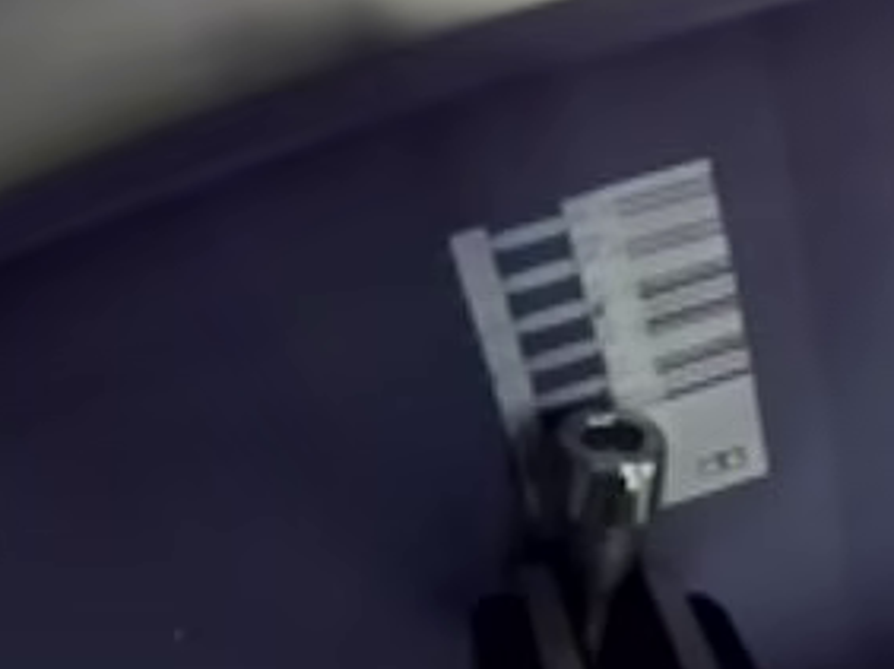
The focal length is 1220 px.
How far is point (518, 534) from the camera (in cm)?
17.8
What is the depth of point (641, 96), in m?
0.14
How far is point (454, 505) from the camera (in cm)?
17.4
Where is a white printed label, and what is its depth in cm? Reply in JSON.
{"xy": [600, 283], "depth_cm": 15.8}
